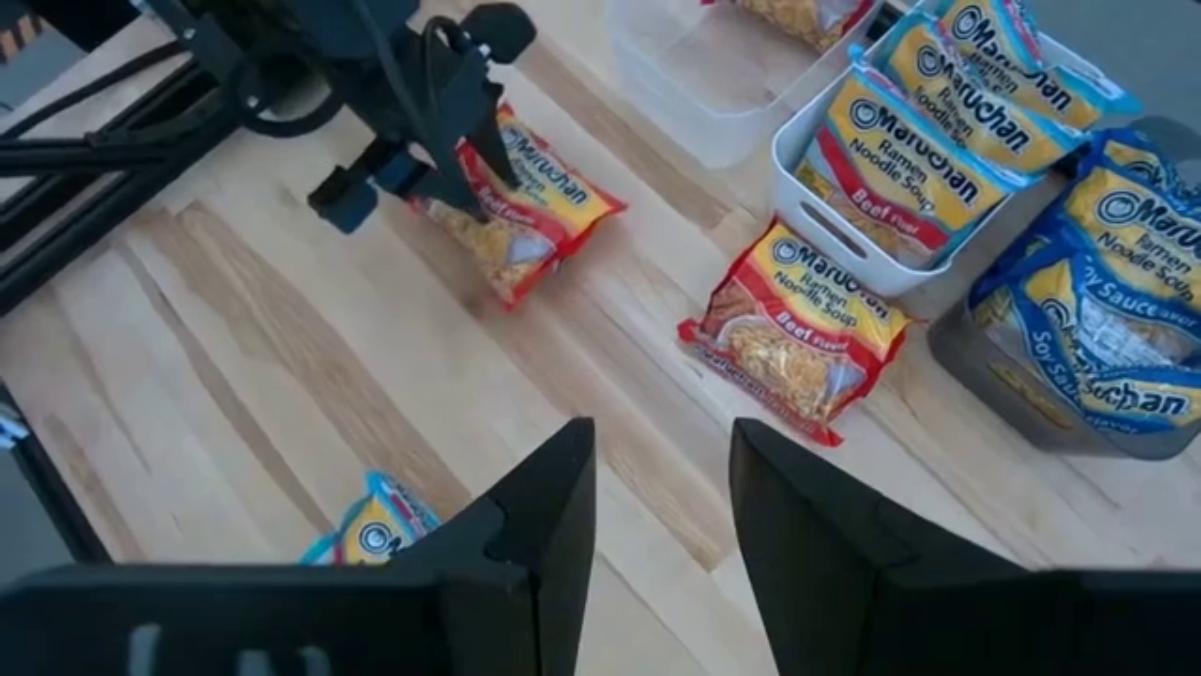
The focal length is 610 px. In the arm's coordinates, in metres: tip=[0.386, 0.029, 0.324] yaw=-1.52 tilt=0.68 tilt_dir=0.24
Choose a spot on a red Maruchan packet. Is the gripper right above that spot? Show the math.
Red Maruchan packet: pixel (798, 335)
Where the gripper would land: (699, 511)
Gap right in the picture ≈ 0.073 m
Gap up in the picture ≈ 0.115 m
Picture right, in the arm's axes = (cos(yaw), sin(yaw)) = (cos(-1.52), sin(-1.52)) = (0.051, -0.999)
Picture up, in the arm's axes = (-sin(yaw), cos(yaw)) = (0.999, 0.051)
Move = gap right * picture right + gap up * picture up = 0.073 * (0.051, -0.999) + 0.115 * (0.999, 0.051) = (0.119, -0.067) m
New position = tip + move = (0.386, 0.029) + (0.119, -0.067) = (0.505, -0.038) m
Distance to move = sqrt(0.119^2 + (-0.067)^2) = 0.137 m
Lined up (within 0.02 m)? 0.137 >= 0.02, so no
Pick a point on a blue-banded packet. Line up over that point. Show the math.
Blue-banded packet: pixel (389, 519)
Where the gripper would land: (699, 511)
Gap right in the picture ≈ -0.196 m
Gap up in the picture ≈ -0.006 m
Picture right, in the arm's axes = (cos(yaw), sin(yaw)) = (cos(-1.52), sin(-1.52)) = (0.051, -0.999)
Picture up, in the arm's axes = (-sin(yaw), cos(yaw)) = (0.999, 0.051)
Move = gap right * picture right + gap up * picture up = -0.196 * (0.051, -0.999) + (-0.006) * (0.999, 0.051) = (-0.016, 0.195) m
New position = tip + move = (0.386, 0.029) + (-0.016, 0.195) = (0.370, 0.224) m
Distance to move = sqrt((-0.016)^2 + 0.195^2) = 0.196 m
Already lined up (within 0.02 m)? 0.196 >= 0.02, so no
